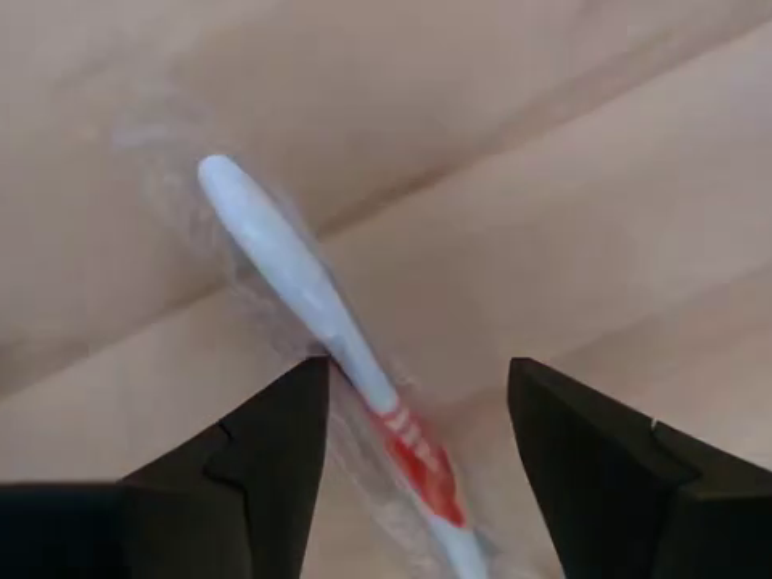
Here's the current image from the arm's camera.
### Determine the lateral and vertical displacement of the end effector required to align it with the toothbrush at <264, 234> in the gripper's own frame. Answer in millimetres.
left by 32, up by 31

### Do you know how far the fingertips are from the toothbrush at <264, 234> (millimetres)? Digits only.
45

